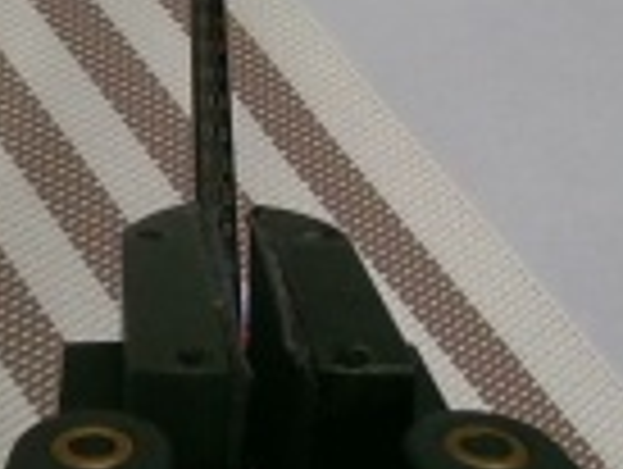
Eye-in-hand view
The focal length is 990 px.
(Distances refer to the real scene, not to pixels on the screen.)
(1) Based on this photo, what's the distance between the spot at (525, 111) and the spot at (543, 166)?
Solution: 1.3 centimeters
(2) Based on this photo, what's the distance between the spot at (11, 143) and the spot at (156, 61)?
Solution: 3.5 centimeters
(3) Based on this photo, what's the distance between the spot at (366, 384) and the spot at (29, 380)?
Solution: 10.2 centimeters
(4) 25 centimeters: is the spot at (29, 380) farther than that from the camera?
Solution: No
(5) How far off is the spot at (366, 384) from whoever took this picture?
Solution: 7.8 centimeters
